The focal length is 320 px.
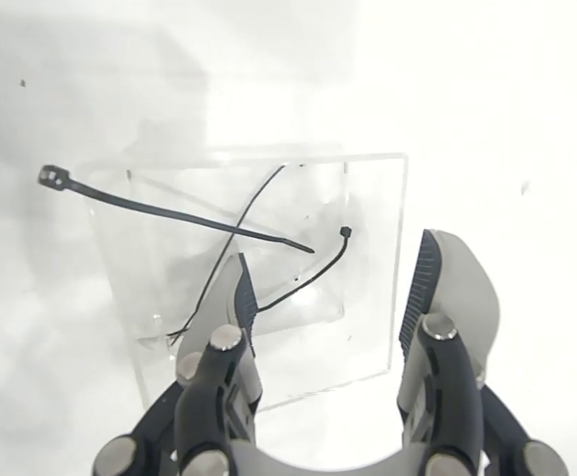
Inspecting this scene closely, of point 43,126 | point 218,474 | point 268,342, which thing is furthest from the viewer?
point 268,342

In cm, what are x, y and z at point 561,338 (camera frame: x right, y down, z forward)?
(23.2, 8.5, 23.8)

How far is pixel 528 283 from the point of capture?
20.5 cm

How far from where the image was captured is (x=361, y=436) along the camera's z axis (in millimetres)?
204

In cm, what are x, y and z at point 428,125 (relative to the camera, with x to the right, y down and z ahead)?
(6.9, -5.4, 14.9)

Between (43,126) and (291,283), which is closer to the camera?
(43,126)

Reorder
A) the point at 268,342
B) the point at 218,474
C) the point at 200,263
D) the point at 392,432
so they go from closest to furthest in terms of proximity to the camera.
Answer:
the point at 218,474 < the point at 200,263 < the point at 268,342 < the point at 392,432

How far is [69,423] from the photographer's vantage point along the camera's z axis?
0.486 ft

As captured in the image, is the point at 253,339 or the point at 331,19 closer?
the point at 331,19

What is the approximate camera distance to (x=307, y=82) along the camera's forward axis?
130 millimetres

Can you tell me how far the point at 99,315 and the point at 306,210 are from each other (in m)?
0.094

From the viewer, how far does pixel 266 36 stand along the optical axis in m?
0.122

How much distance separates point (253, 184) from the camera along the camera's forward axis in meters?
0.136

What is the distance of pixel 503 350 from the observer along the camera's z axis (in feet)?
0.723

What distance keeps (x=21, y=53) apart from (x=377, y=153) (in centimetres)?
12.6

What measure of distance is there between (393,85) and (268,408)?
17.5 centimetres

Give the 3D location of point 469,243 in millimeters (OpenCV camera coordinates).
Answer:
(109, 3, 178)

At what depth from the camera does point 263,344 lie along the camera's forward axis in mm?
161

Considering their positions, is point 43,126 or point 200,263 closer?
point 43,126

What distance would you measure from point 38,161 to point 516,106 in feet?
0.689

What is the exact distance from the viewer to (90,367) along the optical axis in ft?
0.468

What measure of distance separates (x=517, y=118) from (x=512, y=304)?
127 millimetres

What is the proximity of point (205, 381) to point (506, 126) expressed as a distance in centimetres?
18.6
